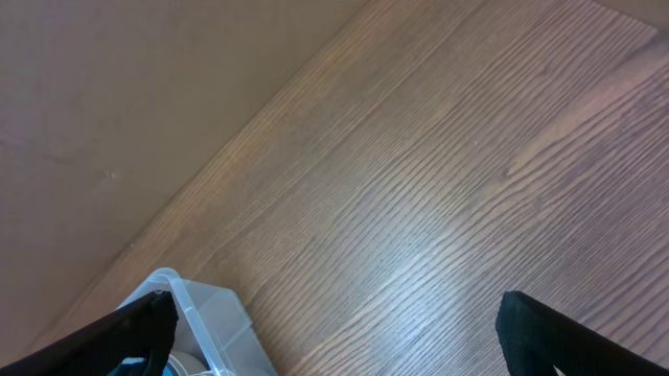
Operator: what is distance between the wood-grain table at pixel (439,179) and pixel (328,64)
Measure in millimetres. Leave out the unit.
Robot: 285
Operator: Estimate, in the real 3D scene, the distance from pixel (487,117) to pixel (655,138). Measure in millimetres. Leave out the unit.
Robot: 180
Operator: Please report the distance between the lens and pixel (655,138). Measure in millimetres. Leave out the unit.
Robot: 385
